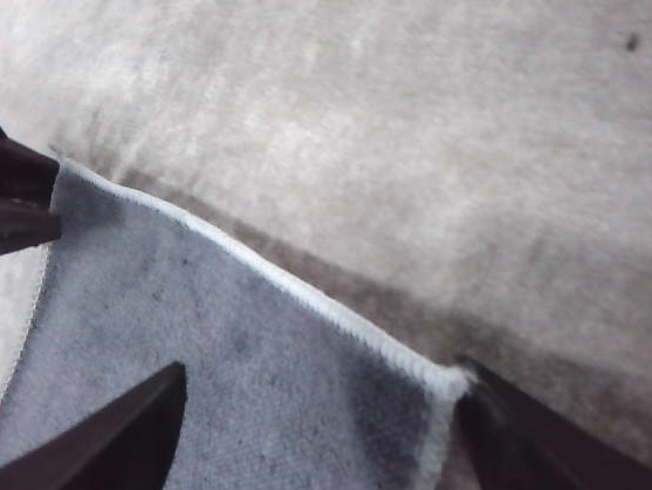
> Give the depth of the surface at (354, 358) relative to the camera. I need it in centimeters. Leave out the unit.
14.3
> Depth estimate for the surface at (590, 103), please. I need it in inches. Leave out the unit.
4.9
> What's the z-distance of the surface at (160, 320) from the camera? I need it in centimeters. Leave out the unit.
20.8
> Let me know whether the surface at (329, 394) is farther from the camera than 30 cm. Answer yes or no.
no
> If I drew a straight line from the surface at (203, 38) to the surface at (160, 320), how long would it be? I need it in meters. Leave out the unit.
0.128
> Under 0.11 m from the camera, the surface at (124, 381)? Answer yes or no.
no
